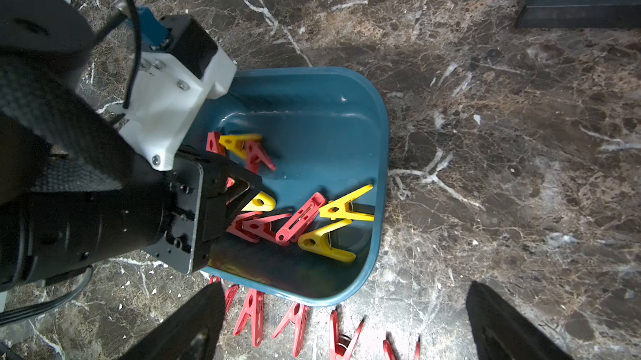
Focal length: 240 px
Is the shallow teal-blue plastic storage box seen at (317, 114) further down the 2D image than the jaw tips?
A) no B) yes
A) no
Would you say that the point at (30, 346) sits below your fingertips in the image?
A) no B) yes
B) yes
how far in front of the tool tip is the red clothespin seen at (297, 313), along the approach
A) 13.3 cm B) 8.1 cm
B) 8.1 cm
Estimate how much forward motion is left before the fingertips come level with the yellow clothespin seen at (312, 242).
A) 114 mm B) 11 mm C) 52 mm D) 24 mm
A) 114 mm
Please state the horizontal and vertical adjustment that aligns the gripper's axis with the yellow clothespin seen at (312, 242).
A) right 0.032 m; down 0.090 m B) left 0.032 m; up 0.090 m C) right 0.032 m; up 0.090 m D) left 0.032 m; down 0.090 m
D) left 0.032 m; down 0.090 m
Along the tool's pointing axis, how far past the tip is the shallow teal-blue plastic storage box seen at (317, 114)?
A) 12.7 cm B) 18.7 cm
B) 18.7 cm
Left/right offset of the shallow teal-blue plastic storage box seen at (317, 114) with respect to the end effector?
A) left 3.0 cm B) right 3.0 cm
A) left 3.0 cm
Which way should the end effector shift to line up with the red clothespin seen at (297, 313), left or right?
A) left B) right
A) left
